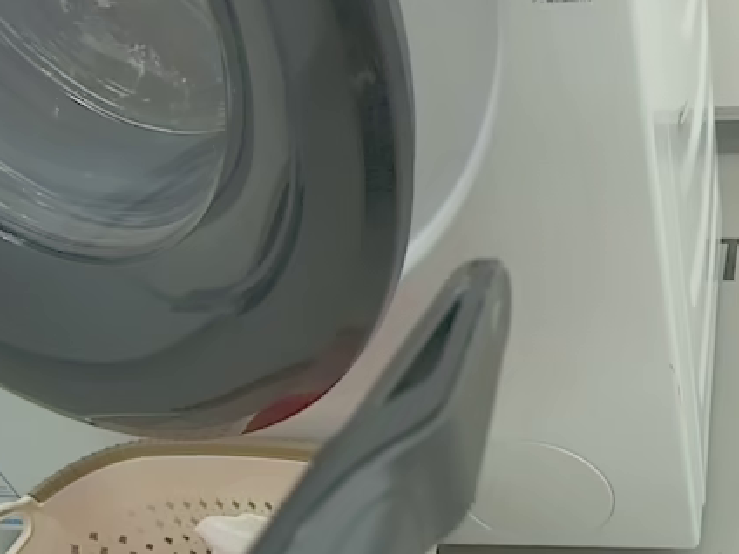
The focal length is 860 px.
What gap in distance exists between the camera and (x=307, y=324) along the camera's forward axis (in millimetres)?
406

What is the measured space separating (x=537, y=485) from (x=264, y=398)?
0.663ft

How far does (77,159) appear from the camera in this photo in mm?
556

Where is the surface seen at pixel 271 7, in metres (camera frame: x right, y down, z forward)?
(-0.033, -0.095, 0.324)

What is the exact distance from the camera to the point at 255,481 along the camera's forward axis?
60.5 centimetres

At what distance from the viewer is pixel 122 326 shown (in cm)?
50.4

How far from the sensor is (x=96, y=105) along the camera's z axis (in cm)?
55.1

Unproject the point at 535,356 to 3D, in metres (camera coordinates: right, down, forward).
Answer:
(0.092, 0.045, 0.490)

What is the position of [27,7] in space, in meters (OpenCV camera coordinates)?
(-0.180, -0.148, 0.538)

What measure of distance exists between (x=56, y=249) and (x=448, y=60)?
9.43 inches

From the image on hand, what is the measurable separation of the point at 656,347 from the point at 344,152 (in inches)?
8.65

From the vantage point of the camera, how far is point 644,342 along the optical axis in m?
0.46

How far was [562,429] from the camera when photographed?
51.8 centimetres

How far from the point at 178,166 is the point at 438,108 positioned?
15.7cm

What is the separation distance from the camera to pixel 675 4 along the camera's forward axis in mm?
451

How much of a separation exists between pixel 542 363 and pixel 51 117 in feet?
1.03

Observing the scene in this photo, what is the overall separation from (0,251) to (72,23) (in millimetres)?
130

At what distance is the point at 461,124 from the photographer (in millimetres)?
437
